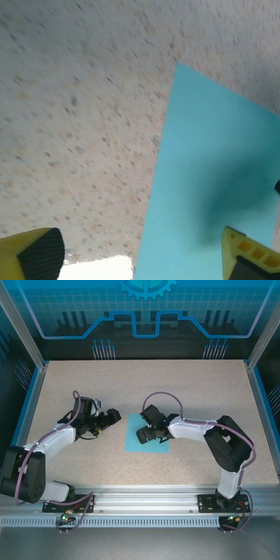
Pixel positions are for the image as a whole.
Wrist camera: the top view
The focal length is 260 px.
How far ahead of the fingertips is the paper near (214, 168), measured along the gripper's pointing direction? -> about 13.3 centimeters
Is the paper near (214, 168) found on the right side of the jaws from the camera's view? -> yes
